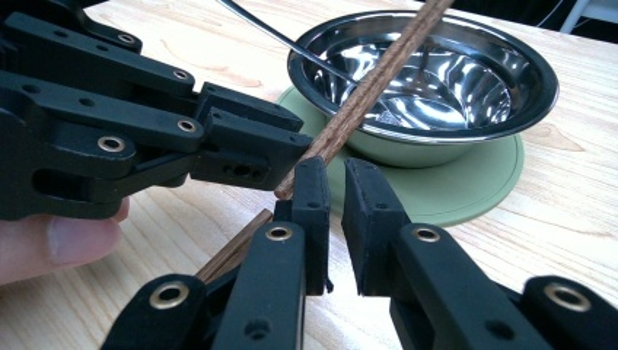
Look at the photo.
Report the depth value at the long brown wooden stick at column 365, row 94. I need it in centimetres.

12.7 centimetres

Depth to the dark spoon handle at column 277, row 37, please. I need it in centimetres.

17.5 centimetres

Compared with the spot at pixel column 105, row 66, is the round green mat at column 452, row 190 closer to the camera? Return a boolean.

False

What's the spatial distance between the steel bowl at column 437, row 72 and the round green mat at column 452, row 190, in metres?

0.087 metres

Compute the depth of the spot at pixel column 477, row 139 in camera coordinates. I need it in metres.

0.127 metres

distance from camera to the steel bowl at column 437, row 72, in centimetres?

20.9 centimetres

